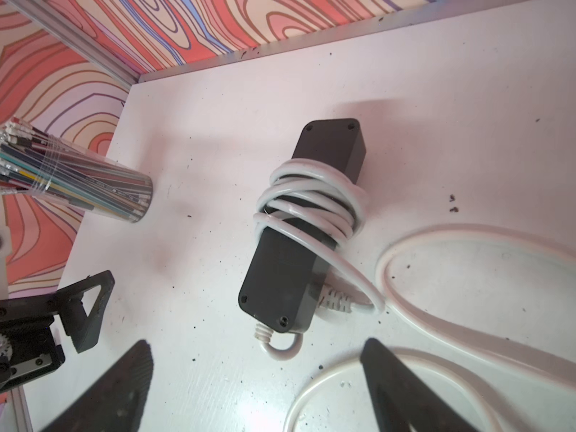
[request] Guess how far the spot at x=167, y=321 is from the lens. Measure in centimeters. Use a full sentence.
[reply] The spot at x=167, y=321 has a depth from the camera of 30.1 cm.
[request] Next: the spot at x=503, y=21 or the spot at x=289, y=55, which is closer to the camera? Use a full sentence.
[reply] Out of the spot at x=503, y=21 and the spot at x=289, y=55, closest to the camera is the spot at x=503, y=21.
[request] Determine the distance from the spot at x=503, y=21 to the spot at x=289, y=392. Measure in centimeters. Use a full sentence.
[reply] The straight-line distance between the spot at x=503, y=21 and the spot at x=289, y=392 is 32.6 cm.
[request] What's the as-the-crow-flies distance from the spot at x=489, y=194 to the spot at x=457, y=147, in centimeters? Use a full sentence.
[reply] The distance of the spot at x=489, y=194 from the spot at x=457, y=147 is about 3.9 cm.
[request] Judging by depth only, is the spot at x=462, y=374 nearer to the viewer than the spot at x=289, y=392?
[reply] Yes
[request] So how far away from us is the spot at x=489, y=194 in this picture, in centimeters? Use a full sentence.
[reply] The estimated depth of the spot at x=489, y=194 from the camera is 18.7 cm.
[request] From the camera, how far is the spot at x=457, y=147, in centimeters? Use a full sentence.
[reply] Relative to the camera, the spot at x=457, y=147 sits at a depth of 20.3 cm.
